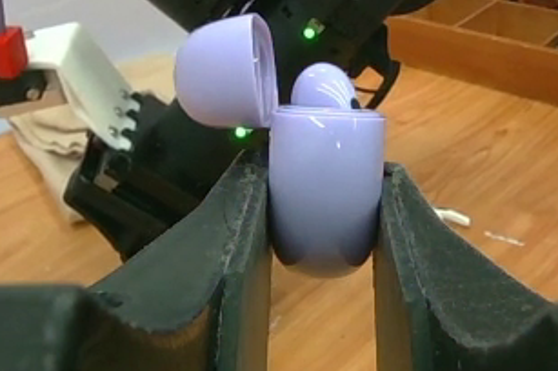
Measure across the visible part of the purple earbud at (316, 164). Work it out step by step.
Real size ~ 4.7 cm
Edges: (225, 21), (370, 250)
Apparent size = sqrt((370 - 225)**2 + (250 - 21)**2) = 271 px
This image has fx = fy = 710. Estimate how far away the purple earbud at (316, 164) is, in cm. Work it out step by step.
Depth = focal length * real size / apparent size = 710 * 4.7 / 271 = 12.3 cm
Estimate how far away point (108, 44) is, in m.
0.72
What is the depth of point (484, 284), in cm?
8.1
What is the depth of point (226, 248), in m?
0.09
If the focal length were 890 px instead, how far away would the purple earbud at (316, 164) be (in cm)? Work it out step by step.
Depth = focal length * real size / apparent size = 890 * 4.7 / 271 = 15.4 cm
